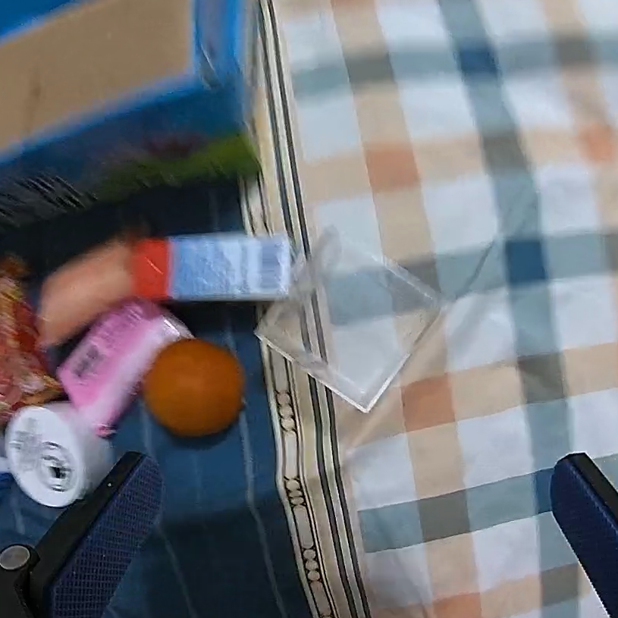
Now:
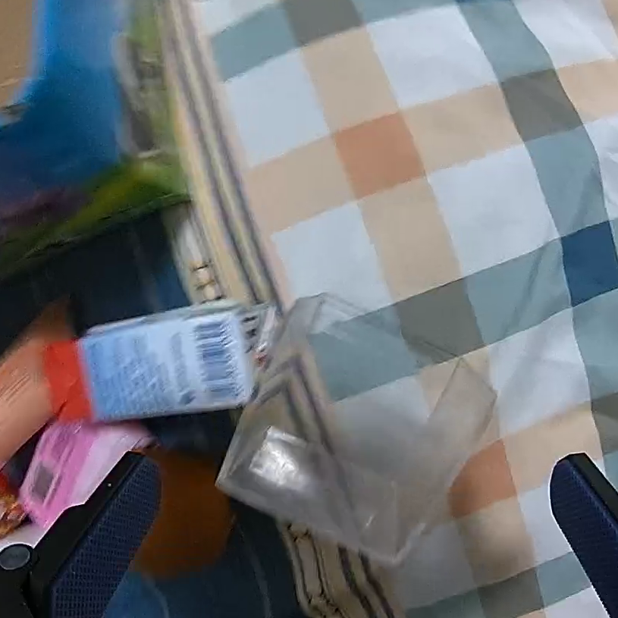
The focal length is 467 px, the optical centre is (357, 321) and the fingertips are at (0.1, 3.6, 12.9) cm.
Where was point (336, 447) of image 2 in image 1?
[329, 358]
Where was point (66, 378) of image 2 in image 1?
[149, 266]
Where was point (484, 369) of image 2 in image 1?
[440, 320]
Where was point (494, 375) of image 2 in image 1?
[446, 325]
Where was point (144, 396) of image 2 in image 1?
[212, 282]
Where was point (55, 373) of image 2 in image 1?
[139, 263]
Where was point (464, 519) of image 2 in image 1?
[412, 434]
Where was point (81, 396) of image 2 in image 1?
[162, 278]
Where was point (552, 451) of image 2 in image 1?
[485, 390]
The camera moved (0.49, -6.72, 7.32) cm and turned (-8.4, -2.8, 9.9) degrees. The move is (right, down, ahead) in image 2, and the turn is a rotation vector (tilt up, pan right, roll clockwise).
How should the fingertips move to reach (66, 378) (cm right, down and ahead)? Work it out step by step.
Match in image 1: (149, 266)
Lens distortion: large, but it has little effect on this depth
With the camera's turn undone = (149, 266) rotated by (8.4, 2.8, -9.9) degrees = (159, 232)
Disparity in y = 232 - 378 = -146 px
Pixels from centre = 232 - 321 = -89 px
Depth = (focal length * move down - pixels from centre * move ahead) / disparity = (467 * (-6.72) - (-89) * 7.32) / (-146) = (-3138.24 - (-651.48)) / (-146) = -2486.76 / (-146) = 17.0 cm
Right of the camera ≈ -12.4 cm
Down from the camera ≈ 2.4 cm
From the fingertips = (right, down, depth) - fingertips = (-12.4, 2.4, 17.0) - (0.1, 3.6, 12.9) = (-12.5, -1.2, 4.1) cm
Would the fingertips close on that exact spot? no
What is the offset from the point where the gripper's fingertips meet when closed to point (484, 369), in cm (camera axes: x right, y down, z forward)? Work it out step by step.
Match in image 1: (440, 320)
Lens distortion: small
With the camera's turn undone = (440, 320) rotated by (8.4, 2.8, -9.9) degrees = (458, 234)
Disparity in y = 234 - 369 = -135 px
Pixels from centre = 234 - 321 = -87 px
Depth = (focal length * move down - pixels from centre * move ahead) / disparity = (467 * (-6.72) - (-87) * 7.32) / (-135) = (-3138.24 - (-636.84)) / (-135) = -2501.4 / (-135) = 18.5 cm
Right of the camera ≈ 5.2 cm
Down from the camera ≈ 2.0 cm
From the fingertips = (right, down, depth) - fingertips = (5.2, 2.0, 18.5) - (0.1, 3.6, 12.9) = (5.1, -1.6, 5.6) cm
Would the fingertips close on that exact spot? no
